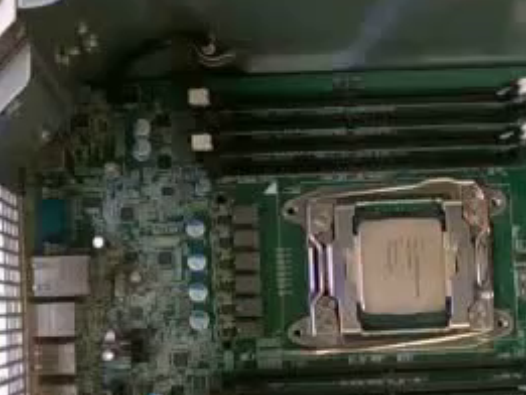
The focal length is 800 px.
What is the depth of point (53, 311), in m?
0.334
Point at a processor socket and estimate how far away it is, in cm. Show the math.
Position in the image: (398, 254)
Opposite edges: (309, 270), (490, 259)
Size in pixels = sqrt((490 - 309)^2 + (270 - 259)^2) = 181 px
Real size: about 8.2 cm
Depth = focal length * real size / size in pixels = 800 * 8.2 / 181 = 36.2 cm
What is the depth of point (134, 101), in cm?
36.6
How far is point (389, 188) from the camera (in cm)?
36.1
